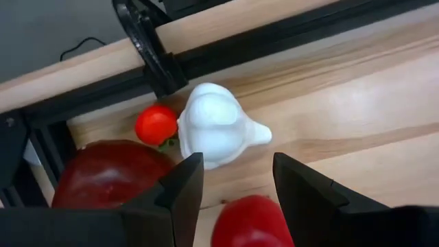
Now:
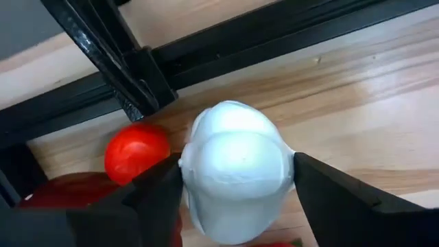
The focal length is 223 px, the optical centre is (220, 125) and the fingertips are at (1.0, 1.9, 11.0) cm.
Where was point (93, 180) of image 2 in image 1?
[125, 142]
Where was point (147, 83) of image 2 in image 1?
[171, 73]
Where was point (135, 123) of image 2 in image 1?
[156, 103]
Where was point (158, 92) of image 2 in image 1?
[176, 79]
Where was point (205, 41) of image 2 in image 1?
[208, 50]
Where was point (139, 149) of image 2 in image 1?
[160, 118]
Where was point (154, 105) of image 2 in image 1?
[174, 87]
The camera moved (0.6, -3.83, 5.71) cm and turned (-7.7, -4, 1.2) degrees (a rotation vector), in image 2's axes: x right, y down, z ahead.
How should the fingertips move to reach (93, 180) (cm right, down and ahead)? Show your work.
Match in image 1: (125, 142)
Lens distortion: small
Corrected for the turn = (125, 142) rotated by (7.7, 4, -1.2) degrees = (143, 114)
Parallax in y = 114 - 180 = -66 px
Pixels from centre = 114 - 125 = -11 px
Depth = (focal length * move down - pixels from centre * move ahead) / parallax = (223 * (-3.83) - (-11) * 5.71) / (-66) = (-854.09 - (-62.81)) / (-66) = -791.28 / (-66) = 12.0 cm
Right of the camera = (x - centre x) * depth / focal length = (93 - 220) * 12.0 / 223 = -6.8 cm
Down from the camera = (y - centre y) * depth / focal length = (180 - 125) * 12.0 / 223 = 3.0 cm
From the fingertips = (right, down, depth) - fingertips = (-6.8, 3.0, 12.0) - (1.0, 1.9, 11.0) = (-7.8, 1.1, 1.0) cm
If I closed now, would that point be between the fingertips? no
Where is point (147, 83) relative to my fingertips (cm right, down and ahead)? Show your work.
Match in image 1: (171, 73)
Lens distortion: small
Corrected for the turn = (171, 73) rotated by (7.7, 4, -1.2) degrees = (184, 42)
Parallax in y = 42 - 83 = -41 px
Pixels from centre = 42 - 125 = -83 px
Depth = (focal length * move down - pixels from centre * move ahead) / parallax = (223 * (-3.83) - (-83) * 5.71) / (-41) = (-854.09 - (-473.93)) / (-41) = -380.16 / (-41) = 9.3 cm
Right of the camera = (x - centre x) * depth / focal length = (147 - 220) * 9.3 / 223 = -3.0 cm
Down from the camera = (y - centre y) * depth / focal length = (83 - 125) * 9.3 / 223 = -1.8 cm
From the fingertips = (right, down, depth) - fingertips = (-3.0, -1.8, 9.3) - (1.0, 1.9, 11.0) = (-4.0, -3.7, -1.7) cm
If I closed now, would that point be between the fingertips? no
